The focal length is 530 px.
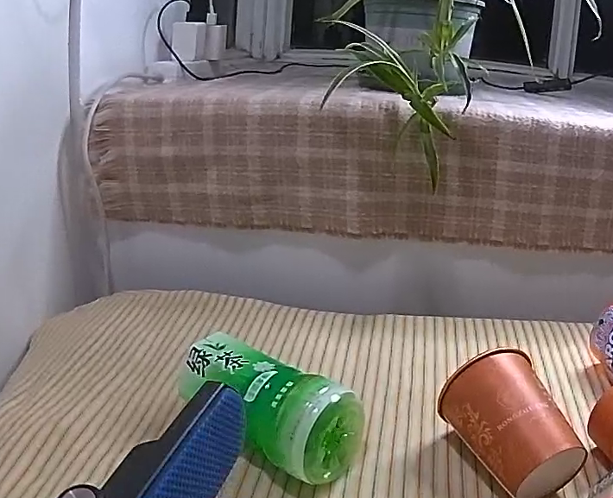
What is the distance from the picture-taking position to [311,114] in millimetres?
496

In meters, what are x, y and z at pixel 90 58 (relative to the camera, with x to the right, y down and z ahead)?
(-0.262, -0.210, 0.549)

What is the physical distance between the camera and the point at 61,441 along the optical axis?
0.34 meters

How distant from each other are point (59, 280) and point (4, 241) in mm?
102

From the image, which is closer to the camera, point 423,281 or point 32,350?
point 32,350

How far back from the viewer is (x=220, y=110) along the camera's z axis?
0.51m

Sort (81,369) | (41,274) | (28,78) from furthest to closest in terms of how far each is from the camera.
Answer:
(41,274) → (28,78) → (81,369)

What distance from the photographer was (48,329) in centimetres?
49.2

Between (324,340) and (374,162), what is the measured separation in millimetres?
174

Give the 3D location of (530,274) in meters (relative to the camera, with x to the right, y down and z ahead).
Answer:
(0.231, 0.028, 0.513)

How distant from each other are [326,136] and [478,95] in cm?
19.0

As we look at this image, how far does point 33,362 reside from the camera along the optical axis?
42.8 cm

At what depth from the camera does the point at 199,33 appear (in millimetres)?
689

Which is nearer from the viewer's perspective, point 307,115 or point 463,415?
point 463,415

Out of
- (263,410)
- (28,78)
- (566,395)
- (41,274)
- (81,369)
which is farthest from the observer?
(41,274)

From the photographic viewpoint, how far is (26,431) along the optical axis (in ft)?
1.11

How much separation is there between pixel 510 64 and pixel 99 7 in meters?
0.99

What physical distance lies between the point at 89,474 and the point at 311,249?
32.2 cm

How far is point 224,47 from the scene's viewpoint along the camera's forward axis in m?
0.73

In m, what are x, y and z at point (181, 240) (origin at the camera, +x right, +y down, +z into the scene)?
(-0.139, -0.009, 0.575)

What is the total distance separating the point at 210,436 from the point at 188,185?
47.2cm

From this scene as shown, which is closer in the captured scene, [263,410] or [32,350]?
[263,410]

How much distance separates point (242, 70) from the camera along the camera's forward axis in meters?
0.73
